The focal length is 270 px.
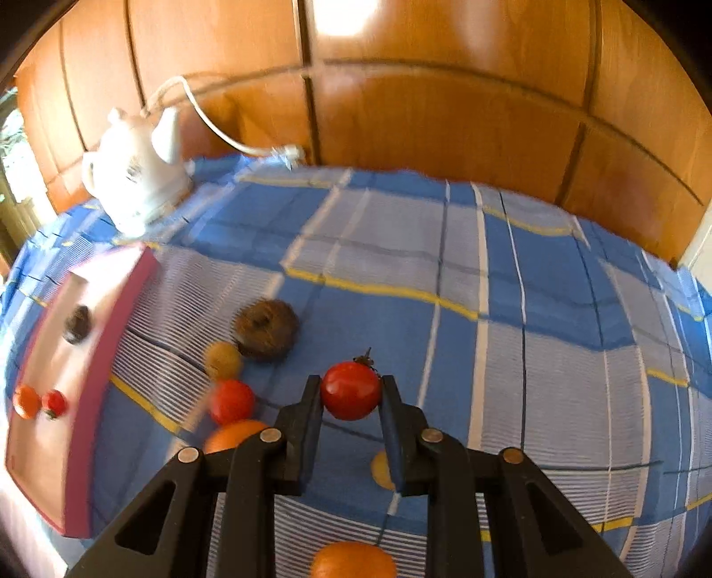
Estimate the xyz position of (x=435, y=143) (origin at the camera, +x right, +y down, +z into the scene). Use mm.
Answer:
(119, -233, 317)

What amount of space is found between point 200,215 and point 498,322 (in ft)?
1.139

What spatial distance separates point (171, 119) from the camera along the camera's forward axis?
237mm

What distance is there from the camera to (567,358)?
168mm

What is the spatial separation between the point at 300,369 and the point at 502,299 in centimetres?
17.0

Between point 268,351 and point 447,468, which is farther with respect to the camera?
point 268,351

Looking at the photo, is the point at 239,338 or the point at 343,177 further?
the point at 343,177

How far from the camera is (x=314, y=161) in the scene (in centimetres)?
39.0

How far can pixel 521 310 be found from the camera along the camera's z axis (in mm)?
198

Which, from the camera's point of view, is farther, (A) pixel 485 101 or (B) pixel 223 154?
(B) pixel 223 154

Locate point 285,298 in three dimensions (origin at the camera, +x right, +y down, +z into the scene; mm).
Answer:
(-53, -10, 215)

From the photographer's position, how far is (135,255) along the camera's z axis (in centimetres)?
21.5

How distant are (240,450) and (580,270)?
0.325 m

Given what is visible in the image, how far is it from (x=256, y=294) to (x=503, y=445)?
21.6 cm

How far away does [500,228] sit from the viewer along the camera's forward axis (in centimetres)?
26.2

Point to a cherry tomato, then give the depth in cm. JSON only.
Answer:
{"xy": [351, 390], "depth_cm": 10.4}

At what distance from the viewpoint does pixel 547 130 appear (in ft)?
0.776

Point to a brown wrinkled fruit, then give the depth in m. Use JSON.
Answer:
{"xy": [266, 328], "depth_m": 0.172}

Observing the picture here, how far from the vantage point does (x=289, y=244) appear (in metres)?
0.254
